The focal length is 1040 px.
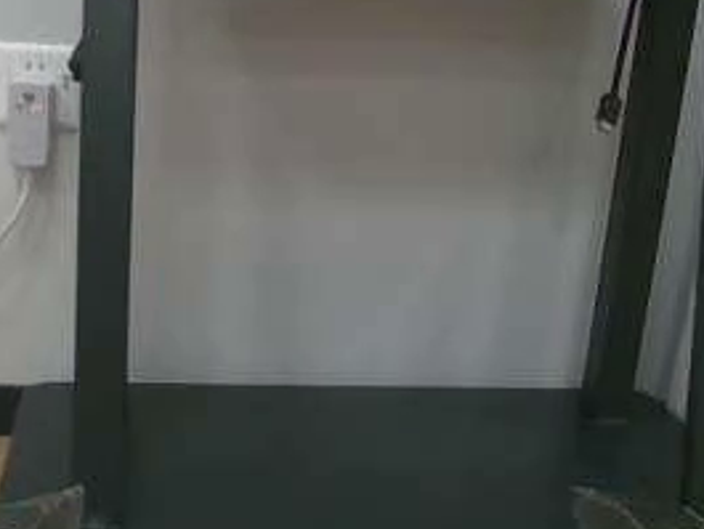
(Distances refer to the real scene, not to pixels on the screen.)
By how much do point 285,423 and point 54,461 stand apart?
0.775 ft

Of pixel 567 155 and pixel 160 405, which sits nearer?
pixel 160 405

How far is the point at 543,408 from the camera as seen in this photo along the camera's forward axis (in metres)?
1.13

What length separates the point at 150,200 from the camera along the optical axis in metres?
1.09

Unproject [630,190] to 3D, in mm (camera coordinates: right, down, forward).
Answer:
(273, -73, 1046)

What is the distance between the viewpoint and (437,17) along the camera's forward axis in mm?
1080

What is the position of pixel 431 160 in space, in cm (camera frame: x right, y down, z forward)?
(8.3, -11.0, 112.2)

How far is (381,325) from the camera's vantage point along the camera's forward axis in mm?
1167

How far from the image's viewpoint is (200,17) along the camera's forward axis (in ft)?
3.43

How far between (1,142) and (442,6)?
0.47 metres

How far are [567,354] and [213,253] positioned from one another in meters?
0.42

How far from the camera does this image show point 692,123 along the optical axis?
111.8cm

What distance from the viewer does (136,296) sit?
111.6 cm

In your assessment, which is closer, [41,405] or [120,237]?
[120,237]

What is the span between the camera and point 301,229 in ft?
3.68

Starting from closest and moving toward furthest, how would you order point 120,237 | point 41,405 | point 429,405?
point 120,237 → point 41,405 → point 429,405

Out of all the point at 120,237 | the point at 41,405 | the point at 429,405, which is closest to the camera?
the point at 120,237

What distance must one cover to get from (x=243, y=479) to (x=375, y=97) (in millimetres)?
423

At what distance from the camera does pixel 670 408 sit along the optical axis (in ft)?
3.82

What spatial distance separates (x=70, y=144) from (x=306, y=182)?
0.818 ft

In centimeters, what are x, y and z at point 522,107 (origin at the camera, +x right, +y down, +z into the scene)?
(17.8, -16.6, 112.0)

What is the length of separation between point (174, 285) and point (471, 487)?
0.39 m

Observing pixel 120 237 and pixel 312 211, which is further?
pixel 312 211
